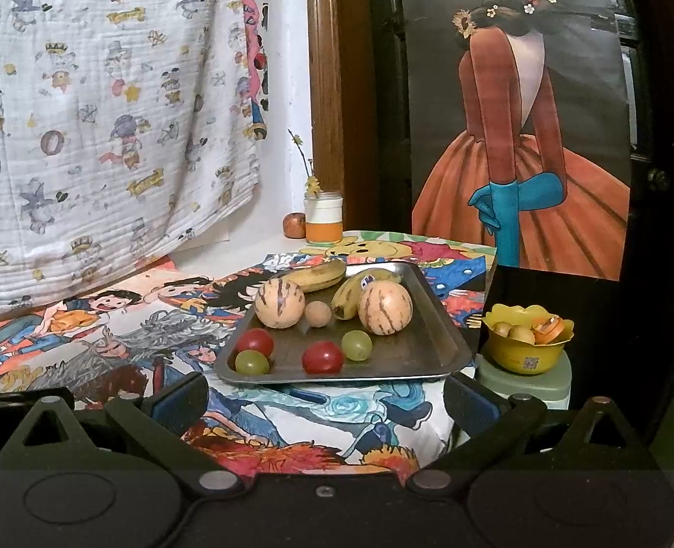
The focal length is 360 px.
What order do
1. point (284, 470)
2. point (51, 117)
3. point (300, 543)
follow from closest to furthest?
point (300, 543), point (284, 470), point (51, 117)

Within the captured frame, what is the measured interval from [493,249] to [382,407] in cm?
55.6

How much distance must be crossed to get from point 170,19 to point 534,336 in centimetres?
92.9

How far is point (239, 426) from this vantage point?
22.0cm

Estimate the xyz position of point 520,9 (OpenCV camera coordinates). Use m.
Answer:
(0.481, -0.691, 0.669)

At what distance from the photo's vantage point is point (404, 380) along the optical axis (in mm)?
265

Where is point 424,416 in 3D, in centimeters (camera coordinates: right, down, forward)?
(5.8, 9.3, 22.3)

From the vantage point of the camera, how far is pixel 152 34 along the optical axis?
447 millimetres

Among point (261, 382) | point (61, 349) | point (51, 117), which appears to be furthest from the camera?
point (51, 117)

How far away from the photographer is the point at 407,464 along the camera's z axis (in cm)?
17.9

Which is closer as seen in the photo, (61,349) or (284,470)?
(284,470)

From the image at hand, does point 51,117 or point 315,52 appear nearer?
point 51,117

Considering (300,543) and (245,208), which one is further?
(245,208)

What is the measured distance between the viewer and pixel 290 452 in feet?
0.646

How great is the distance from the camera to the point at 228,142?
0.646m

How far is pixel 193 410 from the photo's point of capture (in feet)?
0.361

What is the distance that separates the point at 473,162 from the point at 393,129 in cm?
23.9

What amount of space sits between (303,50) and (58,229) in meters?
0.692

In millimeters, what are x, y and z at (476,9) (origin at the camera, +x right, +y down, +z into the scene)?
(374, -704, 728)

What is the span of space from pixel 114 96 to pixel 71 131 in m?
0.091

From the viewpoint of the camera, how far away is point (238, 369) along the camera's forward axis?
0.886 ft

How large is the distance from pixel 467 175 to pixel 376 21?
52.1 centimetres

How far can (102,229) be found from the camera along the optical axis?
0.445 meters
